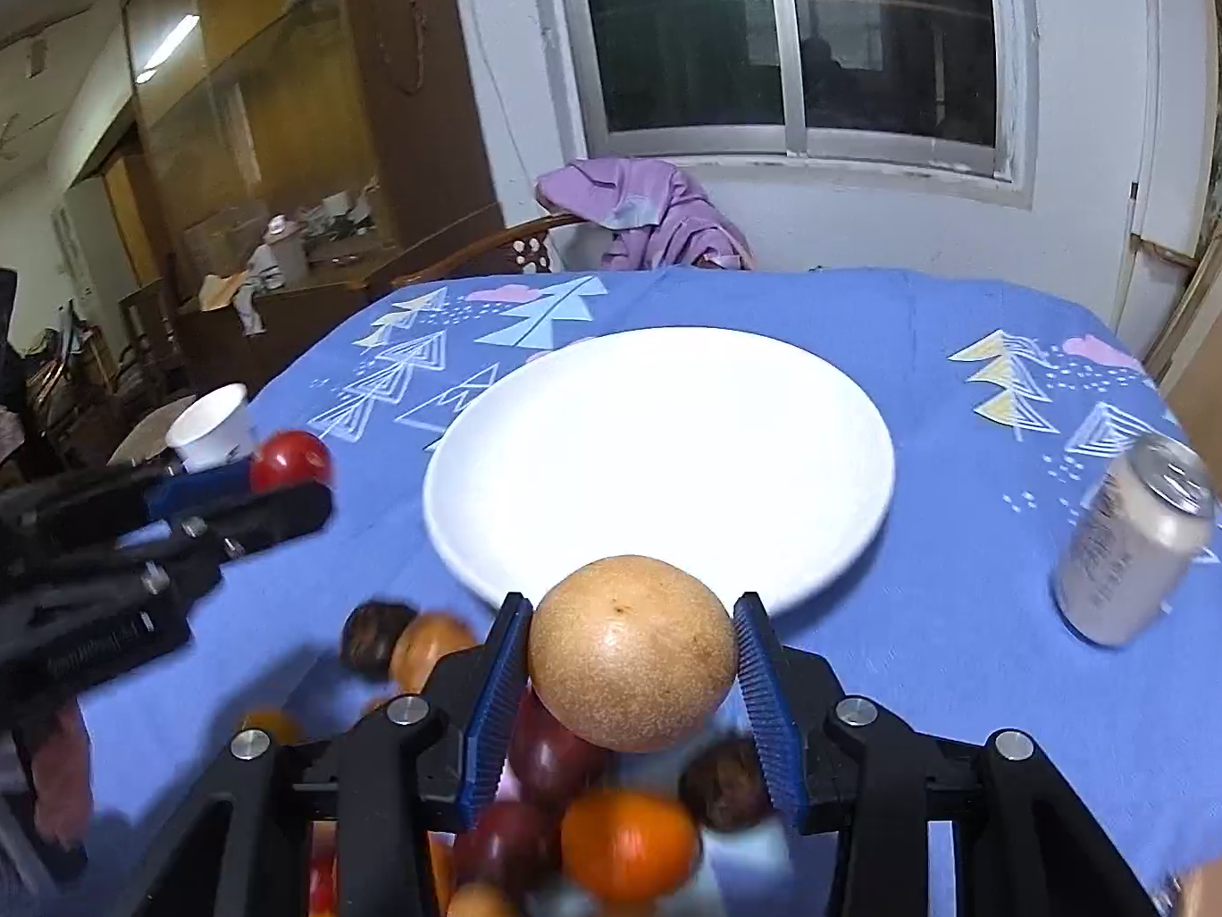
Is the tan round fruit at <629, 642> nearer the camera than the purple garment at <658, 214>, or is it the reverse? tan round fruit
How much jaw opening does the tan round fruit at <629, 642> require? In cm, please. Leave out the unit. 4.2
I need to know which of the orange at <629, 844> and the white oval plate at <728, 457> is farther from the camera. white oval plate
